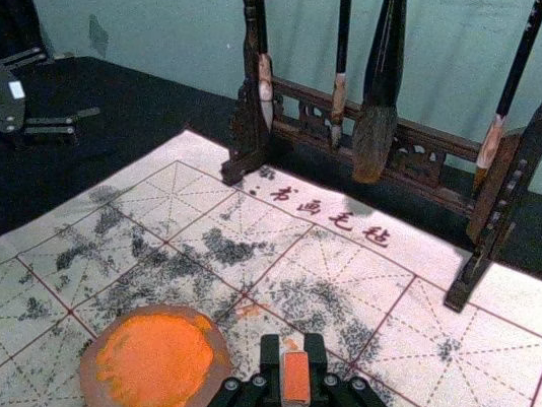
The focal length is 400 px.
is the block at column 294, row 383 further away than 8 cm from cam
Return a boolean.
True
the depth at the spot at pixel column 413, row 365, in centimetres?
26.2 cm
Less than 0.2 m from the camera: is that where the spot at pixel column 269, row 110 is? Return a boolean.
False
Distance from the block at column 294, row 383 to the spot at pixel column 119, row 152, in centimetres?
42.8 cm
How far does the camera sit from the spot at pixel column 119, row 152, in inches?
19.6 in
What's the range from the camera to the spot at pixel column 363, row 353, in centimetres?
27.1 cm
